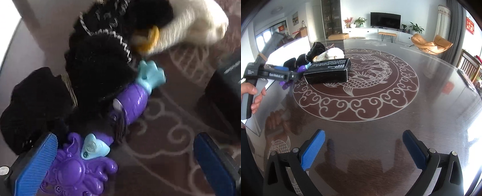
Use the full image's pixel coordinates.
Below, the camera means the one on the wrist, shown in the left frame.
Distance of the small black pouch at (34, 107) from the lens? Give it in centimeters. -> 10.9 centimeters
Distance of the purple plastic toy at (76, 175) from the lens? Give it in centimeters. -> 10.6 centimeters
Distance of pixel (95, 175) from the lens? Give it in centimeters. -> 11.1 centimeters
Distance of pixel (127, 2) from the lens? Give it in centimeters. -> 14.3 centimeters
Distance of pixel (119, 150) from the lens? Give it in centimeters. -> 14.1 centimeters
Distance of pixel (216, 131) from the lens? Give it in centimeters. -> 13.5 centimeters
